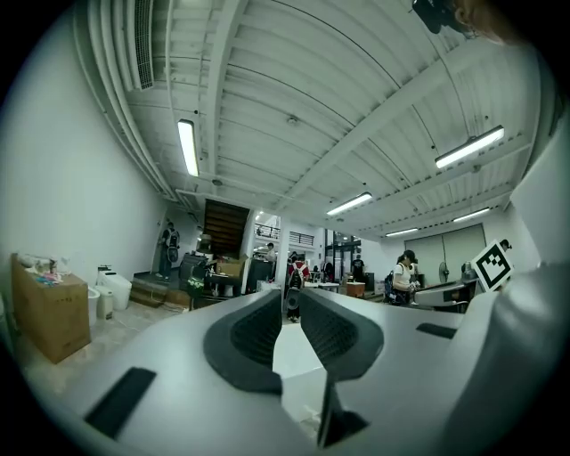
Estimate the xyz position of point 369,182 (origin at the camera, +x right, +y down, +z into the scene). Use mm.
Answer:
(1566, -858, 2297)

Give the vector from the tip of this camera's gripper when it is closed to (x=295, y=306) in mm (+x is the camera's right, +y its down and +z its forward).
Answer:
(158, 1676, 2545)

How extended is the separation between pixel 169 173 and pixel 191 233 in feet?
6.765

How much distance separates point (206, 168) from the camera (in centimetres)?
232.2

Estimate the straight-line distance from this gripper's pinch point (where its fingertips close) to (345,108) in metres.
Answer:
1.829

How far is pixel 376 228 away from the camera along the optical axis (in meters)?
4.626

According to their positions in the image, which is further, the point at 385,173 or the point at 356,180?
the point at 356,180

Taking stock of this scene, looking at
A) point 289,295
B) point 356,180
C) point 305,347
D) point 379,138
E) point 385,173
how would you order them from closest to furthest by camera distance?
point 305,347 → point 379,138 → point 385,173 → point 356,180 → point 289,295

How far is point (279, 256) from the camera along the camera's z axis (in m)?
3.444

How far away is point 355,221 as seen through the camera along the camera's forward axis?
4288 millimetres

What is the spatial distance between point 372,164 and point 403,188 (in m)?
1.106

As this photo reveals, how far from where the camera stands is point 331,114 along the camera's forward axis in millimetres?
1249

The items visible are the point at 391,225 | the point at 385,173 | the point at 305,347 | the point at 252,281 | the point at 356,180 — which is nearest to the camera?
the point at 305,347

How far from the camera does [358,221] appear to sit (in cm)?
421.8

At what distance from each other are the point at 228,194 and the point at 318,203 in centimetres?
231.7

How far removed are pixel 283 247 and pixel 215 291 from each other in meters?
1.951

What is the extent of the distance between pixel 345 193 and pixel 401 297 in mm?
2241

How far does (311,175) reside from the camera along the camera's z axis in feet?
7.251

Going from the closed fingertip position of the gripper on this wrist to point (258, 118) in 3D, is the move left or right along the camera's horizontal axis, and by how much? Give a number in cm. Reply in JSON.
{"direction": "left", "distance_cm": 36.5}

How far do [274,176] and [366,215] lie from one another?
298.4cm

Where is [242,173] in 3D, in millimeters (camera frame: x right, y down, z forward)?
(-888, -1062, 2501)

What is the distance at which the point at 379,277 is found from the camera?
524.2 centimetres

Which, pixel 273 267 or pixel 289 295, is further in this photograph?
pixel 273 267

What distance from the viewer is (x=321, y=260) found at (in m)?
5.422

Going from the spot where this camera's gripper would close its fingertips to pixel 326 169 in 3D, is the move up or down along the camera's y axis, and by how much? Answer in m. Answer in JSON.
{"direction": "up", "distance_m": 0.924}

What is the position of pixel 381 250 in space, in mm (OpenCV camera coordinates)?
(4363, 1118, 5486)

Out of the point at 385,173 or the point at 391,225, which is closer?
the point at 385,173
